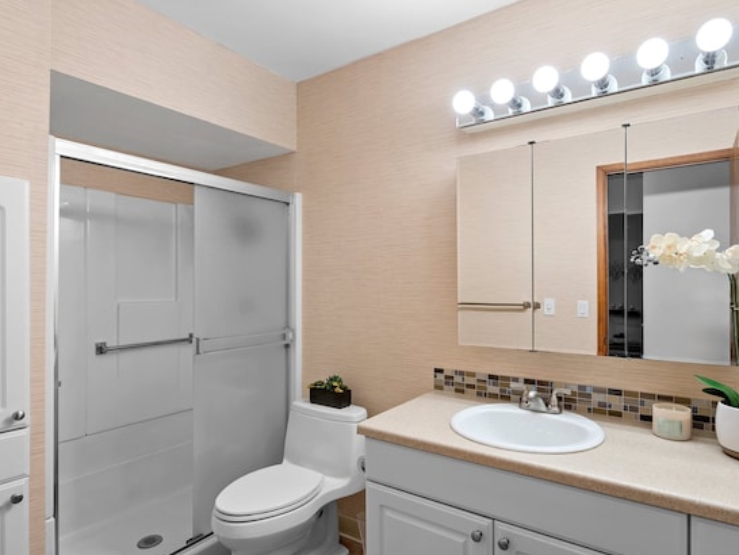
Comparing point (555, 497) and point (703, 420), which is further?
point (703, 420)

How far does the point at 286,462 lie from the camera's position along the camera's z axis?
7.10 ft

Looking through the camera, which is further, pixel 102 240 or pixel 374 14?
pixel 102 240

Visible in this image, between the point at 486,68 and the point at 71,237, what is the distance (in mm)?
2221

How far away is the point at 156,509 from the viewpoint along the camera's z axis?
2514 millimetres

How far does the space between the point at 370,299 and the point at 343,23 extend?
1228 millimetres

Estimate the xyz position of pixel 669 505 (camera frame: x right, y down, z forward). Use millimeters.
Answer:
(686, 522, 1014)

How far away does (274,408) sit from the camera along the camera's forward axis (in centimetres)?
240

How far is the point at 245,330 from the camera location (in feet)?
7.38

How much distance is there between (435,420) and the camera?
1592mm

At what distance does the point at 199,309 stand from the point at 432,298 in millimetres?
1056

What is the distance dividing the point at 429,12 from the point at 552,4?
48cm

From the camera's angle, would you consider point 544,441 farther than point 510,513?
Yes

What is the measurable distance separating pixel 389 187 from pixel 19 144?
1.37 metres

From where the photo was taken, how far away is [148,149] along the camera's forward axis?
2.56 meters

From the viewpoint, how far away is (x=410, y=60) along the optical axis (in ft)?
6.74

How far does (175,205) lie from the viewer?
2842 millimetres

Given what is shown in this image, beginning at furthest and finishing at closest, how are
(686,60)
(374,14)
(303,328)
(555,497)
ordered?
1. (303,328)
2. (374,14)
3. (686,60)
4. (555,497)

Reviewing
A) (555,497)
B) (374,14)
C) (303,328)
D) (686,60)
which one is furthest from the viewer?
(303,328)

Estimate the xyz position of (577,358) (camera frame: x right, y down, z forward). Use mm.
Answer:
(764, 296, 1638)

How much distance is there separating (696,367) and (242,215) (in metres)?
1.97

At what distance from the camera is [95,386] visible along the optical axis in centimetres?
247

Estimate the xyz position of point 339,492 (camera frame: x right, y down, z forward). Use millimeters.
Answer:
(-130, 924, 1934)
